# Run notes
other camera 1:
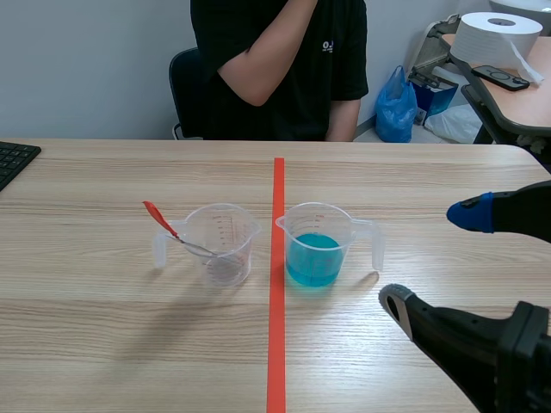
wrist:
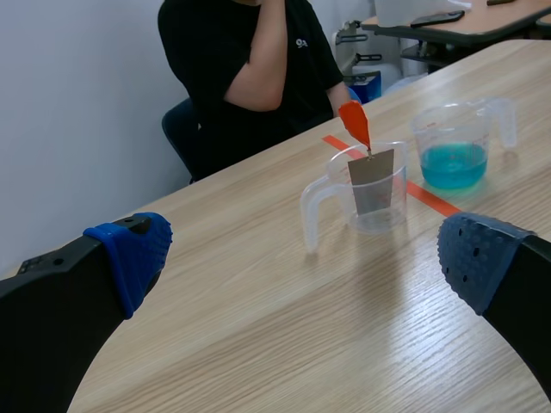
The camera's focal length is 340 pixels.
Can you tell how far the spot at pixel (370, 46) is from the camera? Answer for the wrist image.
246.4 cm

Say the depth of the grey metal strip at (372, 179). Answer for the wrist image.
36.7 cm

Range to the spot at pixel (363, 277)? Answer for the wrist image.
37.5 cm

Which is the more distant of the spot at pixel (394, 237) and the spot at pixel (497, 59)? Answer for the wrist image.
the spot at pixel (497, 59)

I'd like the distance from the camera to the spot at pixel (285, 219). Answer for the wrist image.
50.2 cm

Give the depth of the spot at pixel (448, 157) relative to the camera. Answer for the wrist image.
41.0 cm

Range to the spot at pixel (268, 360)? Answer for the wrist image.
33.1 cm

